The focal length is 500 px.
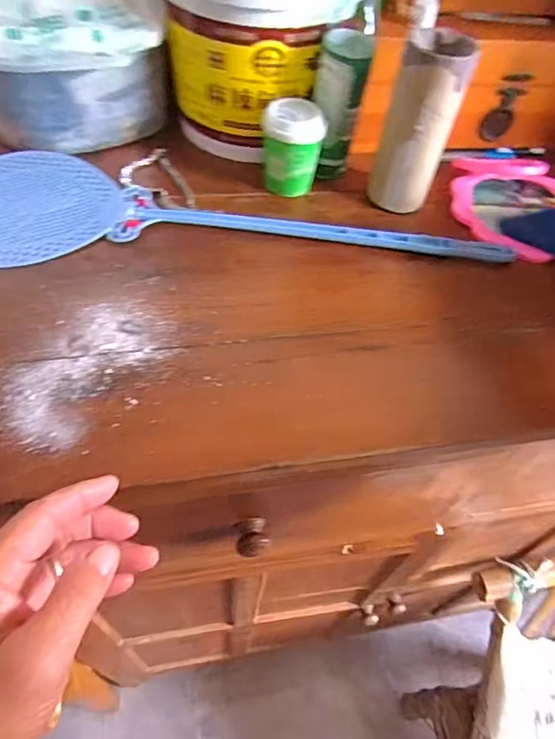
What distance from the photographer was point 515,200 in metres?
0.53

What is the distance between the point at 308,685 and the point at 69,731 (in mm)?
536

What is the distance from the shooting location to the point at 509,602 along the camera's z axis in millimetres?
769

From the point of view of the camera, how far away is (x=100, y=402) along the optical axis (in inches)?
13.87

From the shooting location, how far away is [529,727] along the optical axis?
0.91 m

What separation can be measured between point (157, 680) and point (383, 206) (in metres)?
1.17

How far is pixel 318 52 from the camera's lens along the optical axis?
1.488 feet

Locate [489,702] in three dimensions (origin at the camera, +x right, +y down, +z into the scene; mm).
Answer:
(337, 530, 798)

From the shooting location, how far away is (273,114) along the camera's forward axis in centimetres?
45.7

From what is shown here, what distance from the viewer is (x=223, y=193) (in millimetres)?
517

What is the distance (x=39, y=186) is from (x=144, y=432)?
289 millimetres

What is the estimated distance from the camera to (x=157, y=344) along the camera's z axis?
386 mm

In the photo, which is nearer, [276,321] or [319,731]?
[276,321]

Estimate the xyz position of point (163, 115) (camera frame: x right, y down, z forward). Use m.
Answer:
(-0.124, -0.278, 0.550)

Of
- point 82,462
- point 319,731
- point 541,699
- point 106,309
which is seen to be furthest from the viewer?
point 319,731

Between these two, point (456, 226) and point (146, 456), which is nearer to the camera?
point (146, 456)

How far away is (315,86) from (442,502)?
1.380 ft

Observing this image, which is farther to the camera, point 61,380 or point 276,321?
point 276,321

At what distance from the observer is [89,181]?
0.49 metres

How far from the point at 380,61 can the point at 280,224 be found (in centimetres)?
21.9

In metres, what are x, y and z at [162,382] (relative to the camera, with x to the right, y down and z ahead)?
(-0.084, 0.009, 0.365)

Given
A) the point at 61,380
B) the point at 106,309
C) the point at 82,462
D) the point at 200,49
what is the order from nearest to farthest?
the point at 82,462
the point at 61,380
the point at 106,309
the point at 200,49

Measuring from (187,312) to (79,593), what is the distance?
23.3cm
